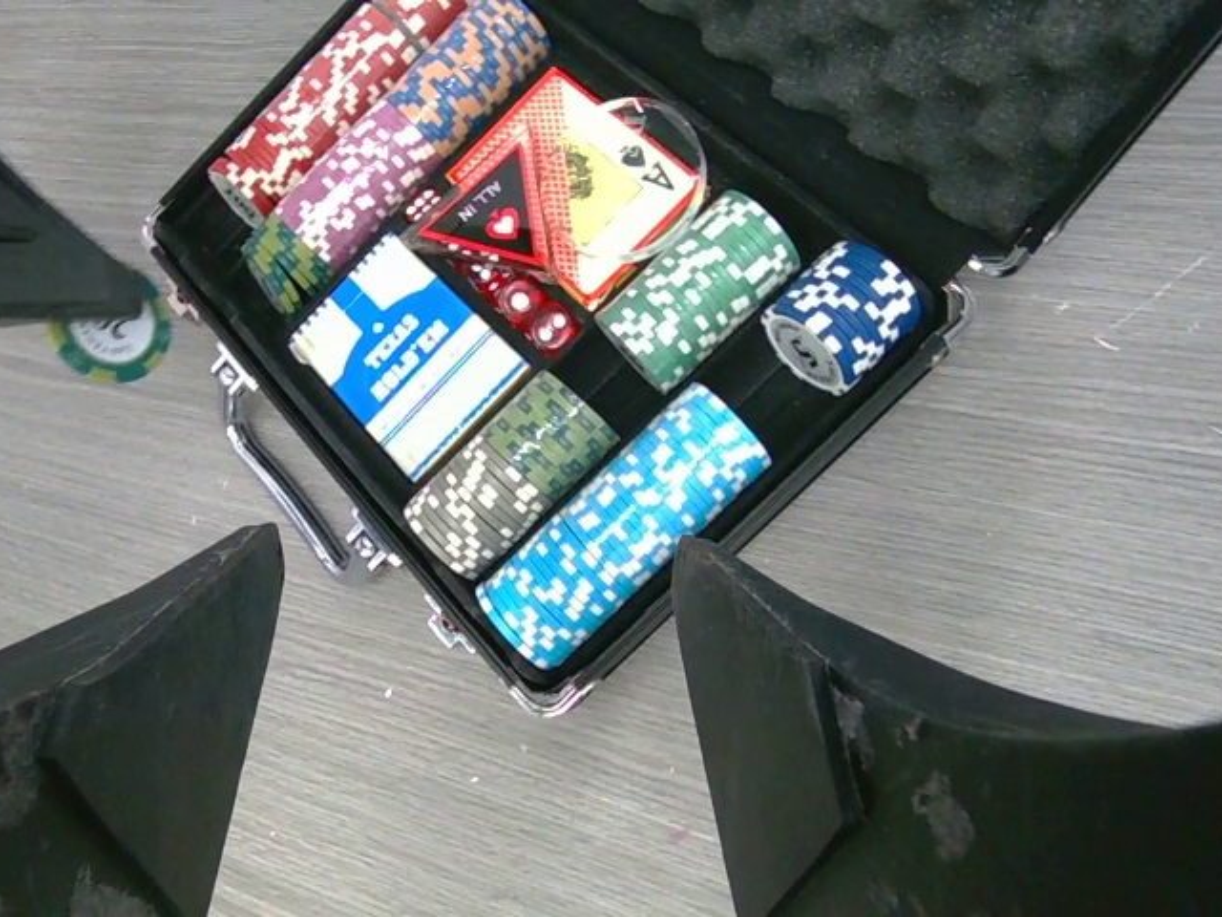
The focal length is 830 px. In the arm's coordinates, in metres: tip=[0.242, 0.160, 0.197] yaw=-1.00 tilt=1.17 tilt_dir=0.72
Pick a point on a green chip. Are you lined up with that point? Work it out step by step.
Green chip: pixel (115, 348)
Spot straight below the gripper: (622, 618)
Offset right in the image ≈ -0.135 m
Offset up in the image ≈ 0.076 m
Image right, in the arm's axes = (cos(yaw), sin(yaw)) = (cos(-1.00), sin(-1.00)) = (0.540, -0.841)
Image up, in the arm's axes = (-sin(yaw), cos(yaw)) = (0.841, 0.540)
Move = offset right × image right + offset up × image up = -0.135 × (0.540, -0.841) + 0.076 × (0.841, 0.540) = (-0.009, 0.155) m
New position = tip + move = (0.242, 0.160) + (-0.009, 0.155) = (0.233, 0.315) m
Distance to move = √((-0.009)² + 0.155²) = 0.155 m
Lined up (within 0.02 m)? 0.155 ≥ 0.02, so no
